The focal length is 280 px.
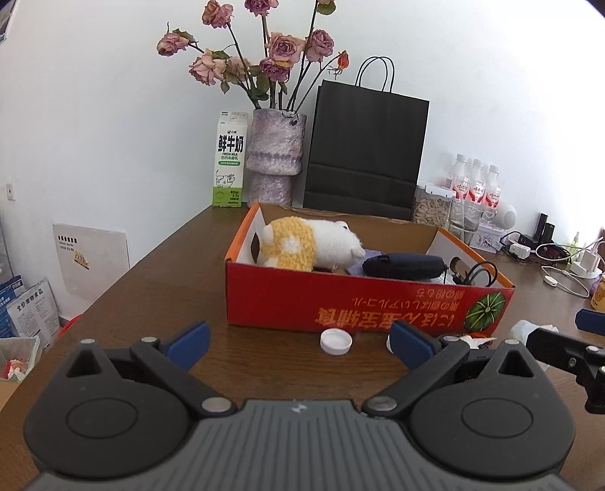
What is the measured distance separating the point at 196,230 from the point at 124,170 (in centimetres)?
47.4

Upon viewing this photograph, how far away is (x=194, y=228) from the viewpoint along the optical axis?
0.514 meters

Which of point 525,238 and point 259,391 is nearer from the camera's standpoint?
point 259,391

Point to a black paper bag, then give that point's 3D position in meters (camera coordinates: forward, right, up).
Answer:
(365, 150), at (0.594, 0.146, 0.229)

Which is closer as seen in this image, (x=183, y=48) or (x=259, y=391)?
(x=259, y=391)

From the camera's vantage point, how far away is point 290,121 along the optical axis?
1.864ft

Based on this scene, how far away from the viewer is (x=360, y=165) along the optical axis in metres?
0.606

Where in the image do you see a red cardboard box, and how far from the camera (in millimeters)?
(340,301), 258 millimeters

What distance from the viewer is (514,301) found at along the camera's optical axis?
0.389m

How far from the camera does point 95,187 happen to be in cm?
75.8

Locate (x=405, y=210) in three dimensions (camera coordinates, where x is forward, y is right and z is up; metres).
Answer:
(0.629, 0.247, 0.100)

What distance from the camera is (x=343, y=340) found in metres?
0.260

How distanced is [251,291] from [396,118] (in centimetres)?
52.5

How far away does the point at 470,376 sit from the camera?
81mm

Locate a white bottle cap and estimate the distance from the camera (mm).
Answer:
[335,341], 257 mm

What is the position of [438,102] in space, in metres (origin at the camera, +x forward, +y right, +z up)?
(0.620, 0.373, 0.408)

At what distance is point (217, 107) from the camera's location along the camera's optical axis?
2.174 ft

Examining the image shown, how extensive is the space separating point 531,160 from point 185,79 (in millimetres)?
1080

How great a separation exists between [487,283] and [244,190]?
0.580 metres

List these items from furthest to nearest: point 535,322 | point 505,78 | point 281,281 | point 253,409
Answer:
1. point 505,78
2. point 535,322
3. point 281,281
4. point 253,409

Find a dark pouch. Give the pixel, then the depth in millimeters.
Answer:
(403, 265), 295 millimeters

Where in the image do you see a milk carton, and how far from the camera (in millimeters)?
[229,160], 626 millimeters
